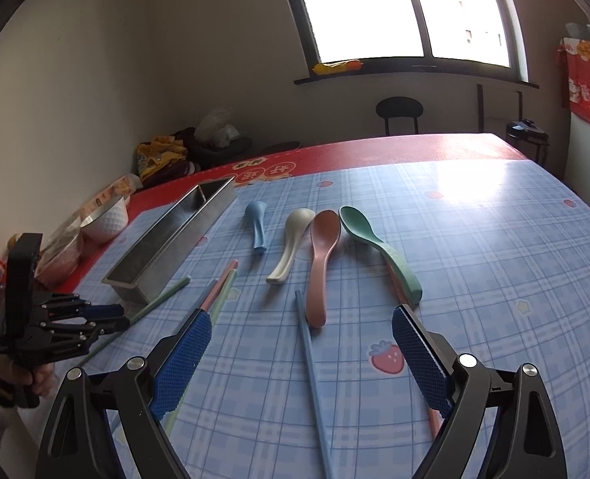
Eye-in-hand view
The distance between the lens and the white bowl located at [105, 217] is 0.456 m.
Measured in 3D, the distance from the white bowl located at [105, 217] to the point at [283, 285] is 0.495 m.
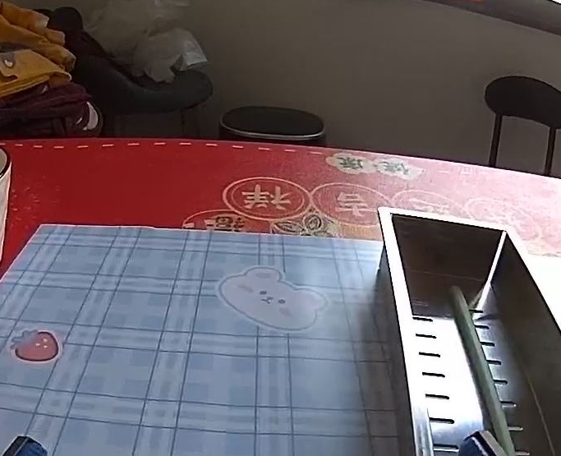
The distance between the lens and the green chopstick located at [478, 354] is 0.257 m.
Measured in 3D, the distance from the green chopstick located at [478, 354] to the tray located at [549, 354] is 0.042 m.
